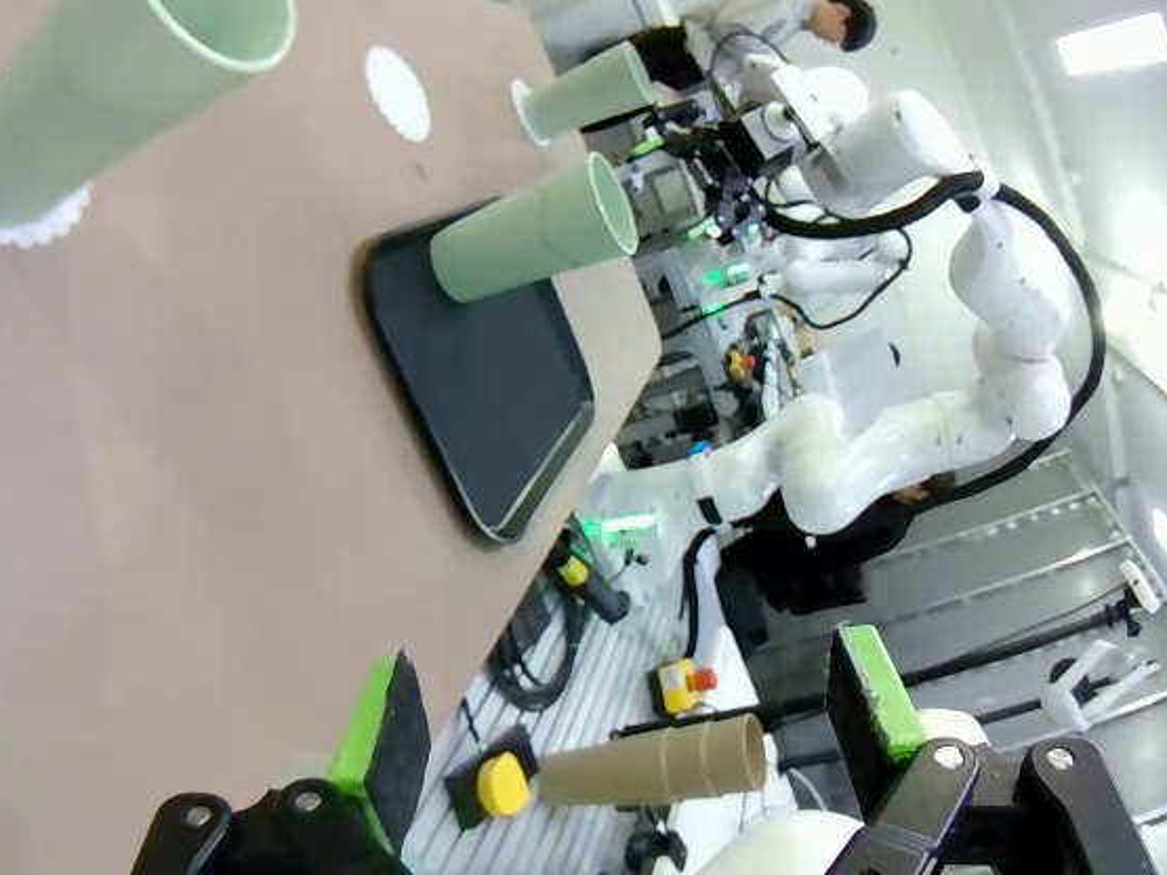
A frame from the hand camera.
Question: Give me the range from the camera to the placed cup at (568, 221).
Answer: 568 mm

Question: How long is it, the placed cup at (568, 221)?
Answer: 172 mm

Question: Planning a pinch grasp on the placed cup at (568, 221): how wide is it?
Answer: 71 mm

